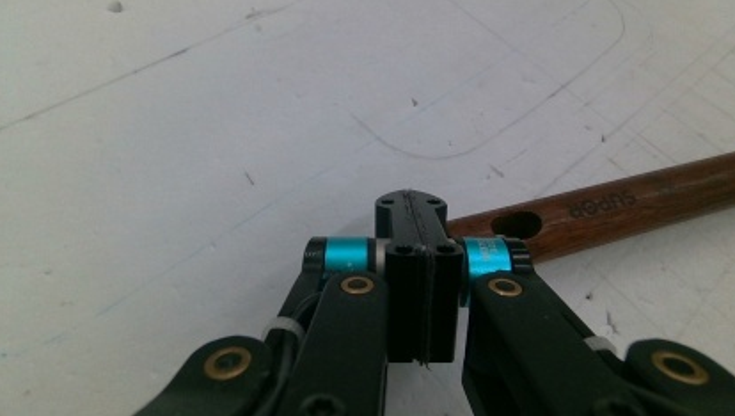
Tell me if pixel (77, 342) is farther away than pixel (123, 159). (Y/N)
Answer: N
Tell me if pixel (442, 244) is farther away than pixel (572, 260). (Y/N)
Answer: N
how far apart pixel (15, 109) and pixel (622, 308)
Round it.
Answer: 0.20 meters
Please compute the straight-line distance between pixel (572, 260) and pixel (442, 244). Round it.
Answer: 0.07 meters
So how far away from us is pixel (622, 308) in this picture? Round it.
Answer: 0.11 meters
